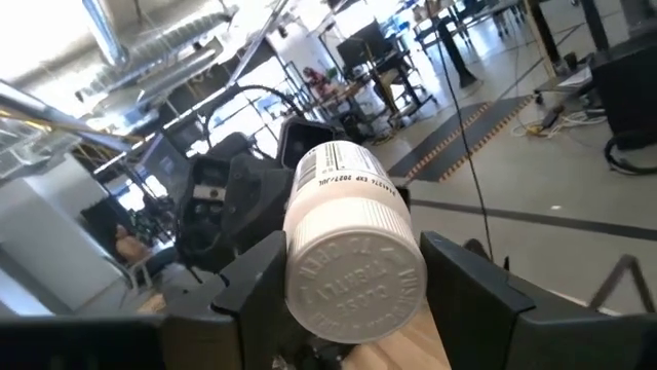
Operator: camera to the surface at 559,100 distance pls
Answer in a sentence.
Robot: The surface at 559,100 sits 105.4 inches from the camera.
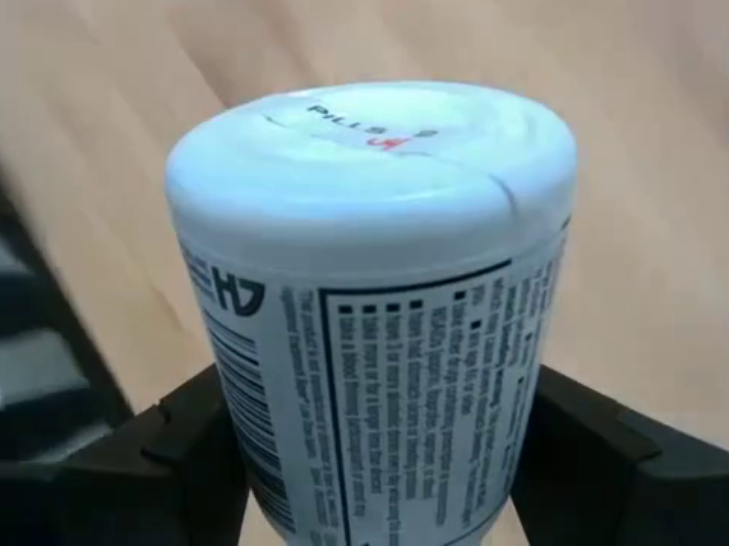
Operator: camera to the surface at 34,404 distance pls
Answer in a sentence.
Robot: The surface at 34,404 sits 11.3 inches from the camera.
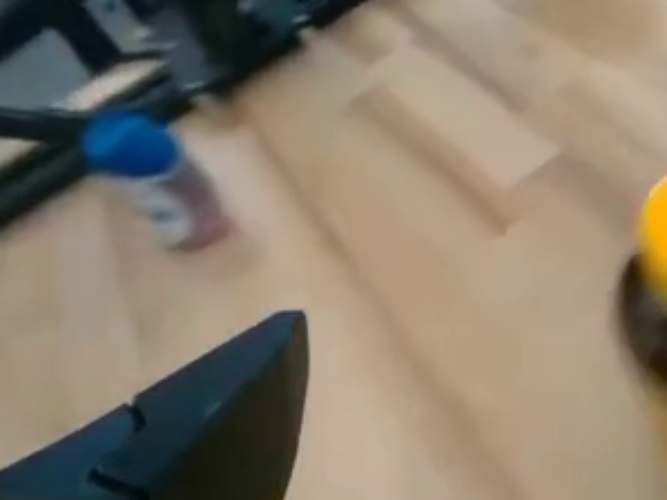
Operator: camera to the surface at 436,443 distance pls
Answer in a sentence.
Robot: The surface at 436,443 sits 12.7 inches from the camera.
